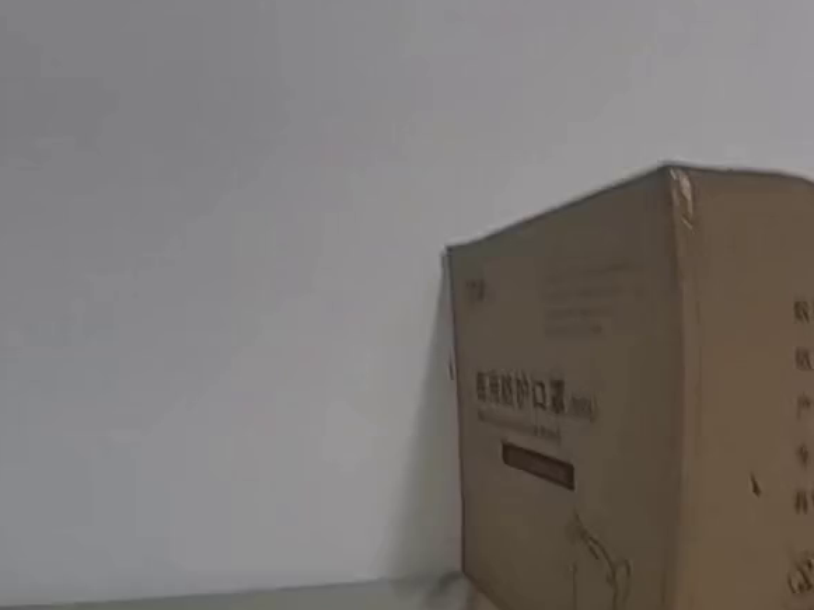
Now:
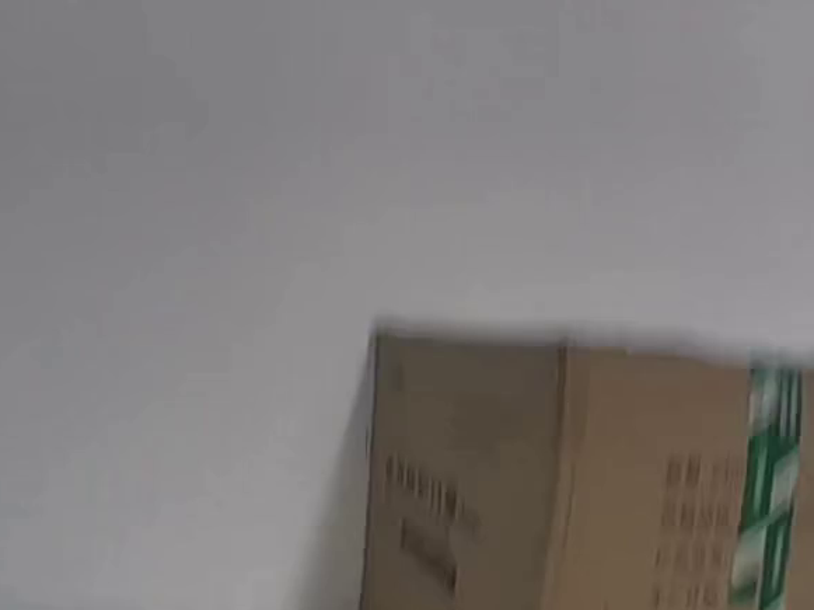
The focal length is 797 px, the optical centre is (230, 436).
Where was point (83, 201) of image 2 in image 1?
[129, 144]
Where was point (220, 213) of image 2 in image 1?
[273, 143]
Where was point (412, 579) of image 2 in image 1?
[522, 493]
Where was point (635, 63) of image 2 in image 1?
out of view
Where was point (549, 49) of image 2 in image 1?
out of view
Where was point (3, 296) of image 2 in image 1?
[55, 249]
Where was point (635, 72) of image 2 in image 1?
out of view
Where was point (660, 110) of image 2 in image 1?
[703, 7]
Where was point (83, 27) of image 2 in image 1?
out of view
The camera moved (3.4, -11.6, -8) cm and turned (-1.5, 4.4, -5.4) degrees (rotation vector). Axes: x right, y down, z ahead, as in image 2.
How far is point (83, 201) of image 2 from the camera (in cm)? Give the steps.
In image 1: (129, 144)
Lens distortion: too large to triangulate
Depth by eye ≈ 118.2 cm
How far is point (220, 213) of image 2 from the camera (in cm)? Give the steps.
In image 1: (273, 143)
Lens distortion: too large to triangulate
Depth by eye ≈ 120.9 cm
